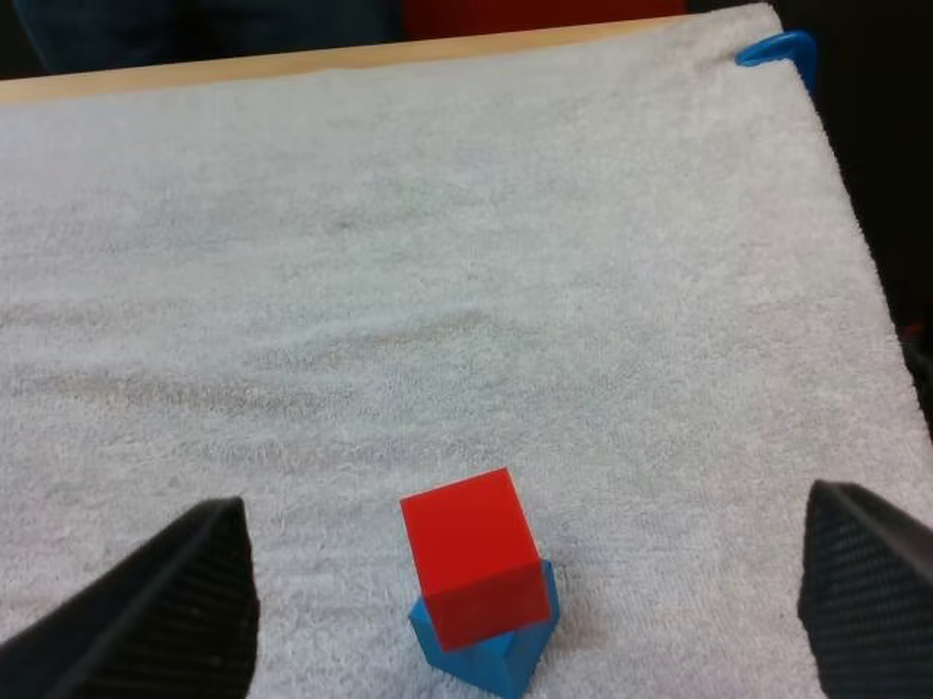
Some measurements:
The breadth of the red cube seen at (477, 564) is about 38 millimeters.
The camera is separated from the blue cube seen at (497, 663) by 303 millimeters.
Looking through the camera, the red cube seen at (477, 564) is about 281 millimeters away.
